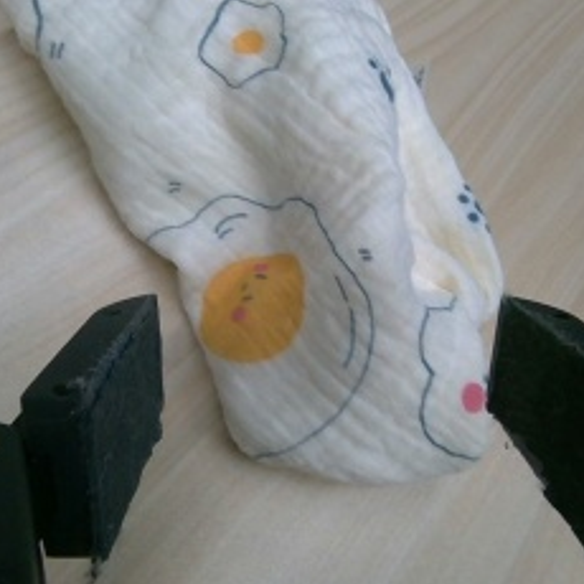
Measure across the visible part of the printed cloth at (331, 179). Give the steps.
Real span ≈ 9.7 cm
Edge pixels: (173, 264), (433, 126)
Span in the image = √((433 - 173)² + (264 - 126)²) = 294 px
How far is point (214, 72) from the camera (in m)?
0.156
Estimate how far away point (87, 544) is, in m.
0.071
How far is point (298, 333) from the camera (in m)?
0.144
